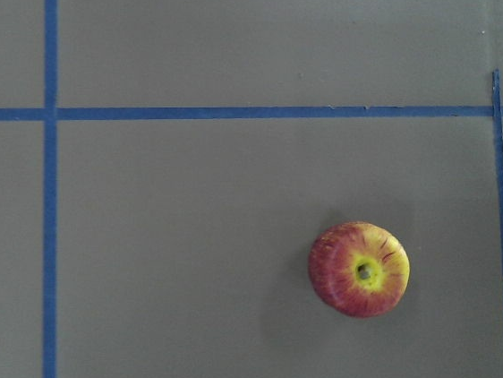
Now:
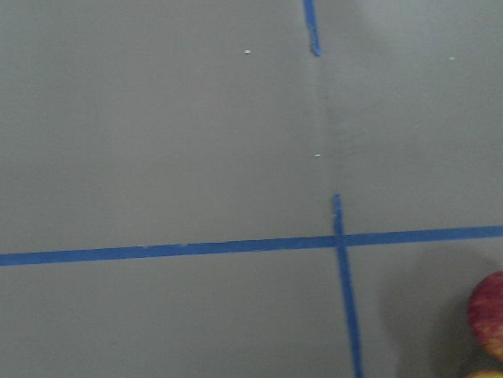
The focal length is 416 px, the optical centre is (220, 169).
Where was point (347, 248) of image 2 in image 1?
[502, 118]
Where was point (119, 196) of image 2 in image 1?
[307, 56]
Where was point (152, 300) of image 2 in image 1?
[339, 156]
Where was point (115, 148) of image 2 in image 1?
[302, 7]
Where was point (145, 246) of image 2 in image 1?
[332, 106]
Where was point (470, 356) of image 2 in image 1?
out of view
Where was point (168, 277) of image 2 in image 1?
[353, 136]
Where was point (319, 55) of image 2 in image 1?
out of view
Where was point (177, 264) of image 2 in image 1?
[361, 125]
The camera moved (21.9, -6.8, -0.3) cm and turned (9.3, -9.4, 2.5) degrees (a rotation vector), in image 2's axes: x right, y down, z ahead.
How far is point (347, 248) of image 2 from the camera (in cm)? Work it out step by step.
Same point in image 1: (502, 118)
Lens distortion: small
With the camera's turn undone = (502, 118) rotated by (-9.3, 9.4, -2.5) degrees = (610, 168)
Shift in x = 610 - 347 = 263 px
Pixels from centre = 610 - 220 = 390 px
Depth = (focal length * move right - pixels from centre * move ahead) / shift = (416 * 21.9 - 390 * (-0.3)) / 263 = (9110.4 - (-117)) / 263 = 9227.4 / 263 = 35.1 cm
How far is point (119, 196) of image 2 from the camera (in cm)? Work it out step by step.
Same point in image 1: (307, 56)
Lens distortion: small
With the camera's turn undone = (307, 56) rotated by (-9.3, 9.4, -2.5) degrees = (374, 117)
Shift in x = 374 - 119 = 255 px
Pixels from centre = 374 - 220 = 154 px
Depth = (focal length * move right - pixels from centre * move ahead) / shift = (416 * 21.9 - 154 * (-0.3)) / 255 = (9110.4 - (-46.2)) / 255 = 9156.6 / 255 = 35.9 cm
